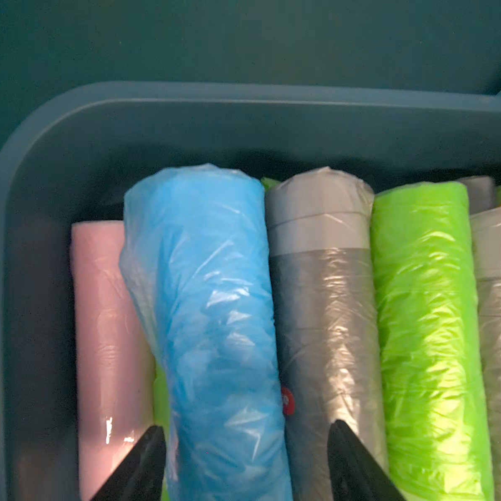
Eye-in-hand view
I need the grey roll at (319, 206) at the pink roll at (113, 353). Do I move it left or right in the picture?

left

Is the green roll at (433, 390) currently positioned right of the claw? True or false?

true

Horizontal position check: is the blue roll at (194, 258) right or left of the green roll at (433, 390) in the image?

left

If someone slid the grey roll at (319, 206) over to the green roll at (433, 390), would it travel up or down in the frame?

down

